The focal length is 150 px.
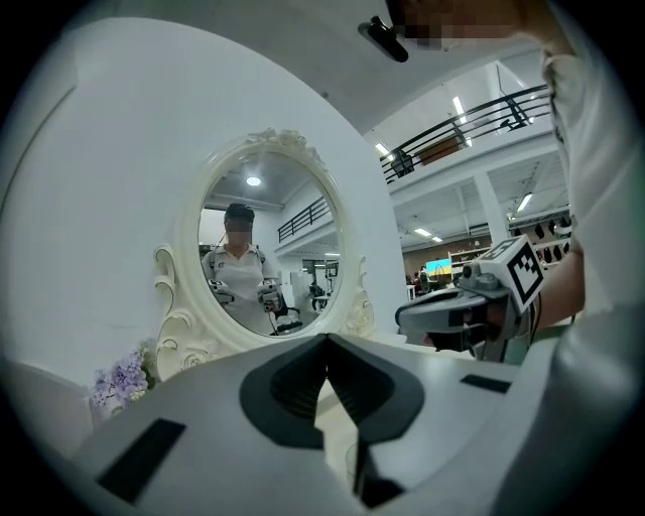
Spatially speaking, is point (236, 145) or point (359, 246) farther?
point (359, 246)

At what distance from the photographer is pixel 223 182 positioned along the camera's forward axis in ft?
1.053

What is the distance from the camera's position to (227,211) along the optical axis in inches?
13.31

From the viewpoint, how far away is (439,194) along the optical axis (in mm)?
2304

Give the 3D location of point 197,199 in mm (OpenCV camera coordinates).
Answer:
(-270, -128, 258)

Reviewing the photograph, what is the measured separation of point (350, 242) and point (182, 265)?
1.621 ft

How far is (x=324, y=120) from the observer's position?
2.093 ft

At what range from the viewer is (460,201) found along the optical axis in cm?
256.5

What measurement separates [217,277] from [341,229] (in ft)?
1.405

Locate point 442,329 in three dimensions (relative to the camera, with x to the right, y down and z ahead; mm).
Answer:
(130, 77, 131)

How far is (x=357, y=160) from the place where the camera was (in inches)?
30.15

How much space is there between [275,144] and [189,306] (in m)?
0.489

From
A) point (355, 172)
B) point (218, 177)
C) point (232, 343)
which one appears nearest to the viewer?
point (232, 343)

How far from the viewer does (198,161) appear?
0.255m

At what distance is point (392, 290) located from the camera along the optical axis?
2.388 feet

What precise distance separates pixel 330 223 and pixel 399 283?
557 millimetres

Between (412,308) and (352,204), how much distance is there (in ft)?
1.763

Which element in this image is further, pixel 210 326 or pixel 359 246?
pixel 359 246

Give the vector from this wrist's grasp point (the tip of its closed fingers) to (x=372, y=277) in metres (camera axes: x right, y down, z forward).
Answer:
(0.195, 0.025, 0.499)

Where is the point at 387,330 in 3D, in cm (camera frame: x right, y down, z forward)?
(29.2, 32.6, 62.6)

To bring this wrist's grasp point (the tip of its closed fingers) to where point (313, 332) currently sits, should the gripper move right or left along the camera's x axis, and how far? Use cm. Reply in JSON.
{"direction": "left", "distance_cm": 3.4}

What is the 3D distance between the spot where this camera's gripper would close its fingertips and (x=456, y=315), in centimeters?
13.4

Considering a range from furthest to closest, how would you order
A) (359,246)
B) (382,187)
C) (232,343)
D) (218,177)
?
(382,187)
(359,246)
(218,177)
(232,343)

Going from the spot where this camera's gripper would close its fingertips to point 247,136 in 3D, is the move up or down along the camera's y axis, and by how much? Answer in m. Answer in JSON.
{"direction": "up", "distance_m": 0.397}

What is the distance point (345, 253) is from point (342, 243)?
0.040 meters

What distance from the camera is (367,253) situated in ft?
2.017

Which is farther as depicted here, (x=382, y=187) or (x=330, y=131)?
(x=382, y=187)
